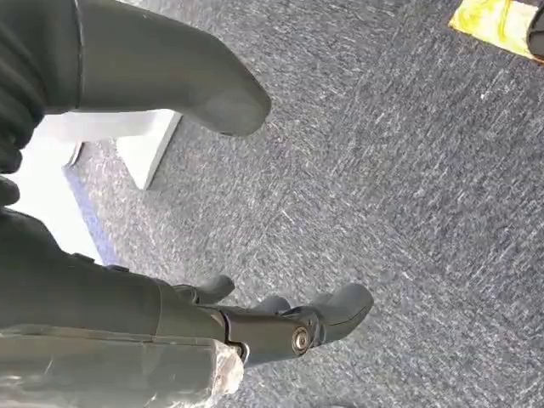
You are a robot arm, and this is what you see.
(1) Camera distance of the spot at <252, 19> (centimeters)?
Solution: 96.1 cm
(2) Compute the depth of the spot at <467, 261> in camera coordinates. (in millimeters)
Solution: 592 mm
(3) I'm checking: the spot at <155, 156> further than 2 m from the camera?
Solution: no
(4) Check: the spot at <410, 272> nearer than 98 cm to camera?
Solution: yes
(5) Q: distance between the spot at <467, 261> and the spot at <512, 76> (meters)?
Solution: 0.297 m
